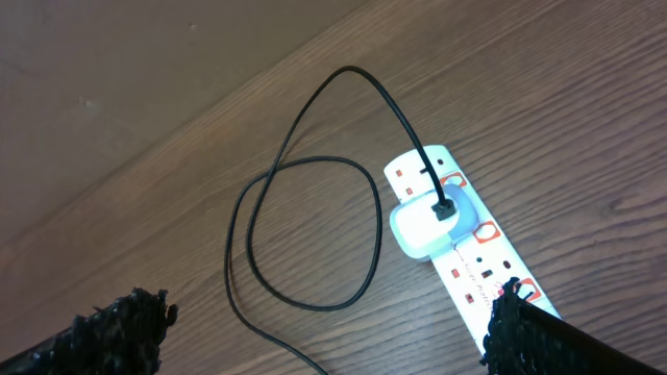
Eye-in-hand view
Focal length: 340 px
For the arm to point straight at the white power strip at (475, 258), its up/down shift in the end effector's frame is 104 millimeters down.
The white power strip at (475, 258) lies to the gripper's right.
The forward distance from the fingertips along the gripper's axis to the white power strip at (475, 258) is 164 millimeters.
